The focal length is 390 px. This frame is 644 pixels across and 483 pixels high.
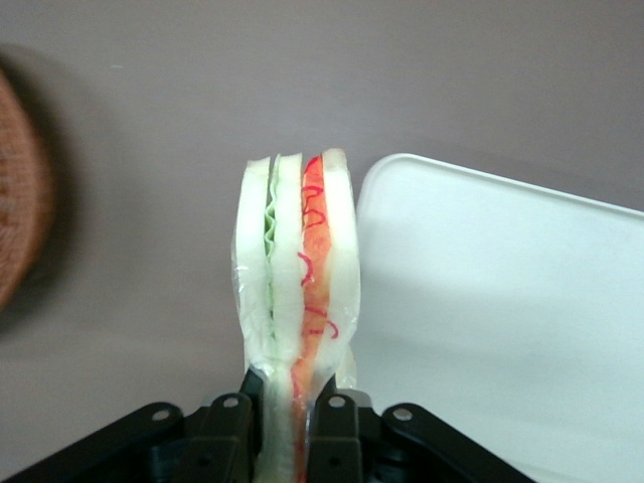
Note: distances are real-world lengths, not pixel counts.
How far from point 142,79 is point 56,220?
15.2 centimetres

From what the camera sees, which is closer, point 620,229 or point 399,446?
point 399,446

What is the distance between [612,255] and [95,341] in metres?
0.476

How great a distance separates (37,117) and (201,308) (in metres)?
0.227

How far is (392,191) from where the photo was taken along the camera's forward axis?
33.7 cm

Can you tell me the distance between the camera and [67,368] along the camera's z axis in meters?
0.378

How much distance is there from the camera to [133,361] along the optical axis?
14.67 inches

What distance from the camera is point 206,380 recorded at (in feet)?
1.215

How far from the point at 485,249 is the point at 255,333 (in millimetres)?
260

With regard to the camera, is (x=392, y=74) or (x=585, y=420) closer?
(x=392, y=74)

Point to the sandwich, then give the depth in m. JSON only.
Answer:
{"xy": [299, 273], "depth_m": 0.136}

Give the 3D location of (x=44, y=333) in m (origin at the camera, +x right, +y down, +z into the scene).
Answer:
(-0.271, 0.084, 0.375)

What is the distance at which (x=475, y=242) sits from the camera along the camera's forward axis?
1.108ft

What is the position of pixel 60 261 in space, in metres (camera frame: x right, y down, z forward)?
(-0.248, 0.014, 0.365)

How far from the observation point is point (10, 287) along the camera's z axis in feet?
1.022

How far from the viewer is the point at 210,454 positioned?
0.088 m

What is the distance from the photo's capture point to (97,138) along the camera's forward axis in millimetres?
350

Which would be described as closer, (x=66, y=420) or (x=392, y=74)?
(x=392, y=74)

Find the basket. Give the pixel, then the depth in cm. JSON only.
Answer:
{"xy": [18, 215], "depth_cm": 30.9}
